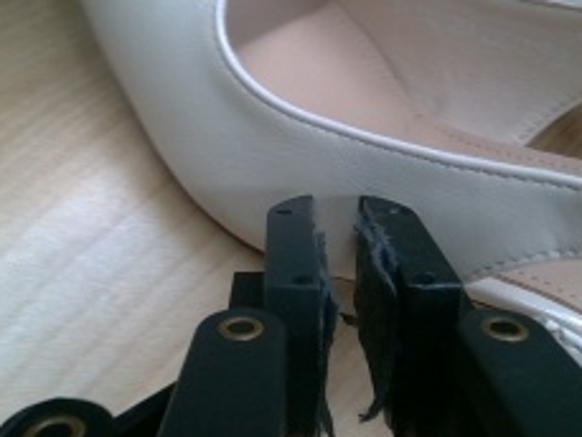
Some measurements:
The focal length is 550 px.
Which sits further from the lens, point (176,54) or point (545,107)? point (545,107)
what is distance of point (123,26) to the camera
Report lengths in inches. Leave out the unit. 4.1
how far between point (545,107) and point (451,285)
Report lengths in inches. Leave out the unit. 2.7
What depth does the camera see point (451,285) at (inches)? Leave out the unit. 2.8
